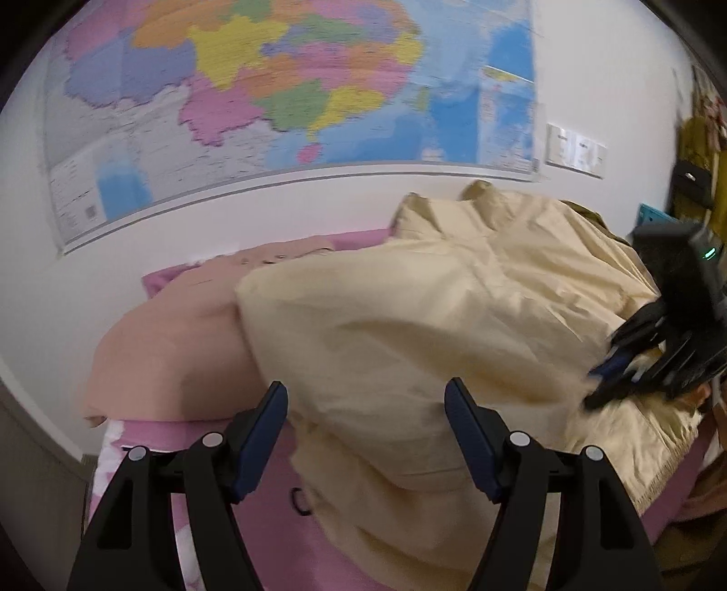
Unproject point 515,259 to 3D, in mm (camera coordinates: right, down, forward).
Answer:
(224, -74, 367)

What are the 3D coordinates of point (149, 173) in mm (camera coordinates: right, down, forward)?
(-299, -191, 270)

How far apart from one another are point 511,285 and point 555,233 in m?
0.121

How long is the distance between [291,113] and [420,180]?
0.215 m

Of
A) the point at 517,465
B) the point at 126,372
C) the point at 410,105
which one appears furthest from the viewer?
the point at 410,105

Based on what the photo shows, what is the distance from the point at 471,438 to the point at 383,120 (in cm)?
38.7

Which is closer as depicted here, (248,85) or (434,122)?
(248,85)

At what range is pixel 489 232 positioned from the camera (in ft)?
1.278

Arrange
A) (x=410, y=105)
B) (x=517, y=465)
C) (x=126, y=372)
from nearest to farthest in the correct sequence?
1. (x=517, y=465)
2. (x=126, y=372)
3. (x=410, y=105)

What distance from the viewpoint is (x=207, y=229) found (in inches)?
14.12

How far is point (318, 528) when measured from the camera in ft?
0.448

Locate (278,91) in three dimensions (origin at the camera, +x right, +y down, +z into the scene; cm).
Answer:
(-10.9, -27.9, 26.6)

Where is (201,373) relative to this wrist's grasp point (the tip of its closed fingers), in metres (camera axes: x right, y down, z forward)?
(-0.146, 0.022, 0.088)

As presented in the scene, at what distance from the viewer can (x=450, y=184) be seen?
40.6cm

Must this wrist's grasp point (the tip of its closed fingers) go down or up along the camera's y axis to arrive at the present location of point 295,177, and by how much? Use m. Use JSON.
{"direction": "up", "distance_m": 0.214}

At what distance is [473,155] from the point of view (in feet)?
1.245

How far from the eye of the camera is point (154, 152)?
254 millimetres

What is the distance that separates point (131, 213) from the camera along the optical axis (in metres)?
0.300

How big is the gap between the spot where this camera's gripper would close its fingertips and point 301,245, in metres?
0.296

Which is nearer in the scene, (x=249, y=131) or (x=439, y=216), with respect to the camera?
(x=249, y=131)

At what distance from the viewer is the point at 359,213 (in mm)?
407

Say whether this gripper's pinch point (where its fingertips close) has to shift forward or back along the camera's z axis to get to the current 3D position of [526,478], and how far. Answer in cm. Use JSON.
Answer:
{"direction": "back", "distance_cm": 7.5}

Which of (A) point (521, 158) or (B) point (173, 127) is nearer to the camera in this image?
(B) point (173, 127)

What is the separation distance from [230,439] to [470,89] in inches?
19.08

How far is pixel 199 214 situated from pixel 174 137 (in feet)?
0.405

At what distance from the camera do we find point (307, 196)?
368 millimetres

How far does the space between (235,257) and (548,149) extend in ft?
1.913
